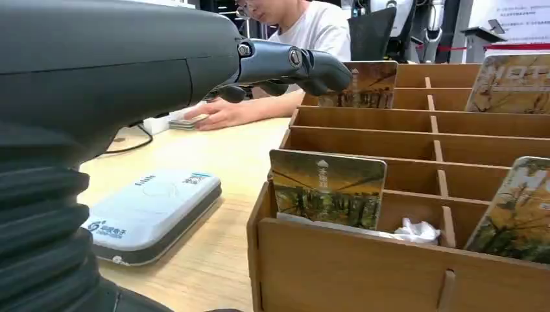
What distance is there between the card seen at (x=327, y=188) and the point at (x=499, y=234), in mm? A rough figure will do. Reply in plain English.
distance from the card seen at (x=327, y=188) to the point at (x=499, y=234) is roughly 76 millimetres
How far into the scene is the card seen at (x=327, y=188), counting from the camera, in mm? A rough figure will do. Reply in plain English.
From the viewpoint of this photo, the card seen at (x=327, y=188) is 131 millimetres away.
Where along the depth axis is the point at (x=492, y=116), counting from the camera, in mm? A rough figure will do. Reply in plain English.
The scene depth at the point at (x=492, y=116) is 170 millimetres.
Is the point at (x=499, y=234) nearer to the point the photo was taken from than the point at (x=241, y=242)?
Yes.
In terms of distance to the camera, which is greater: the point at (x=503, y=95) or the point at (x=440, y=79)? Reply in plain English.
Of the point at (x=503, y=95) and the point at (x=440, y=79), the more remote from the camera is the point at (x=440, y=79).
